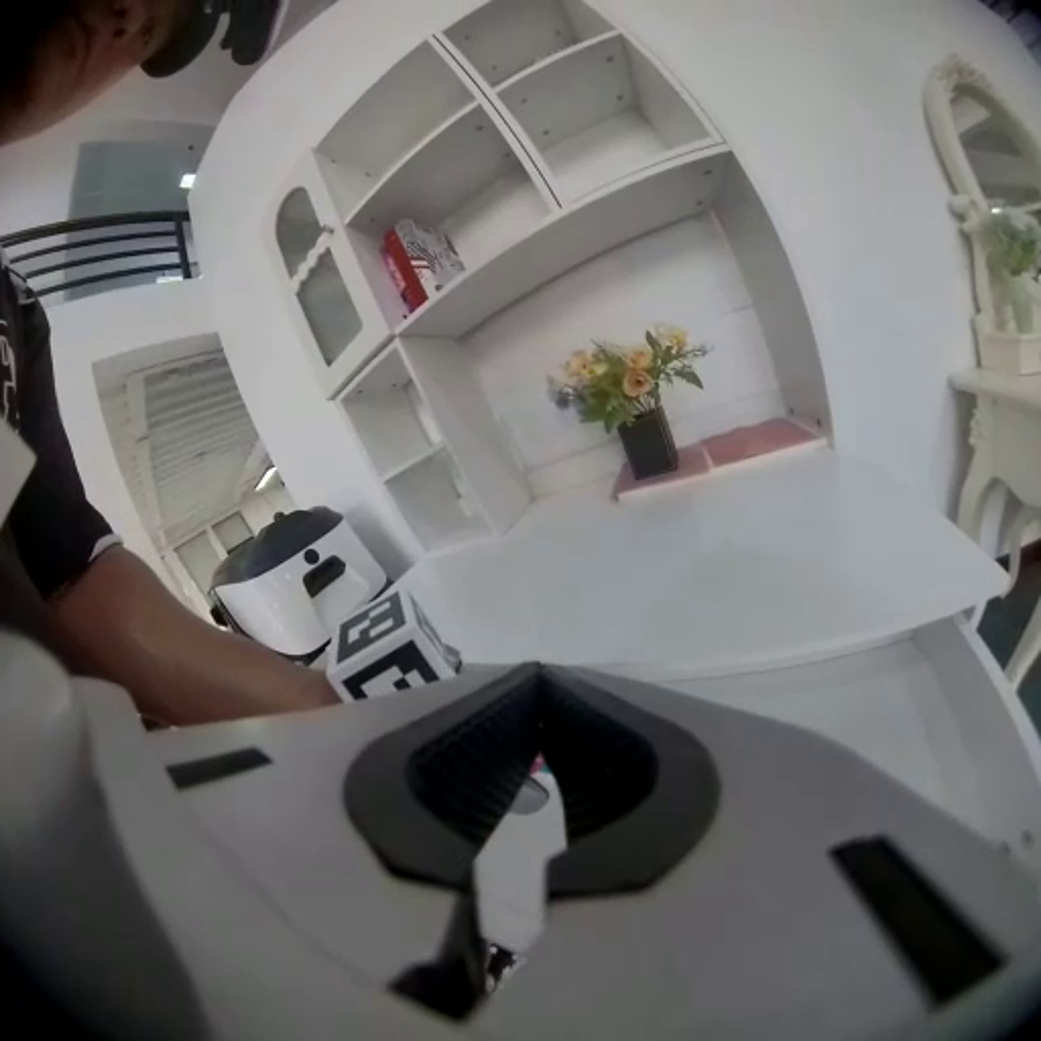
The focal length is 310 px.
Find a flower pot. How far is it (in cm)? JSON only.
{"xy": [645, 440], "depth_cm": 57.0}
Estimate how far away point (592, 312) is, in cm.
63.3
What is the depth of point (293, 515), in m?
0.868
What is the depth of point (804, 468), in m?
0.409
